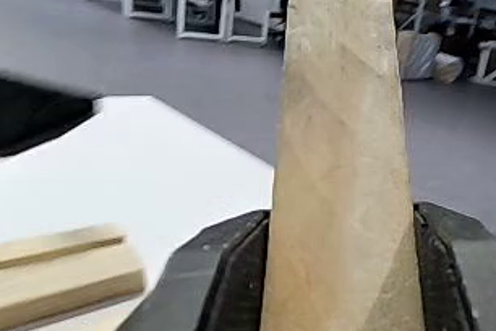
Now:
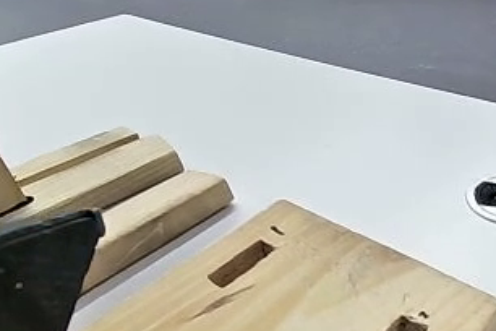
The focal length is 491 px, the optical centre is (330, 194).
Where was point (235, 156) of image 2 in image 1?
hidden
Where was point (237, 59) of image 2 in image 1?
[252, 168]
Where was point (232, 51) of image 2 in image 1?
[249, 158]
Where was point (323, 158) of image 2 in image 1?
hidden
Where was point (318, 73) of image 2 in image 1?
hidden
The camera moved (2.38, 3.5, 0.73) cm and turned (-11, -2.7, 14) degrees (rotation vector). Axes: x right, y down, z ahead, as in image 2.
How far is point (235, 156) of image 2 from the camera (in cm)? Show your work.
In image 1: hidden, so can't triangulate
Depth ≈ 38.9 cm
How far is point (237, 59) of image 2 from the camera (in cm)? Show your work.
In image 1: (252, 168)
Lens distortion: small
Corrected for the turn = (252, 168) rotated by (11, 2.7, -14) degrees = (258, 90)
Parallax in y = 90 - 59 = 31 px
Pixels from centre = 90 - 194 = -104 px
Depth = (focal length * move down - pixels from centre * move ahead) / parallax = (491 * 3.5 - (-104) * 0.73) / 31 = (1718.5 - (-75.92)) / 31 = 1794.42 / 31 = 57.9 cm
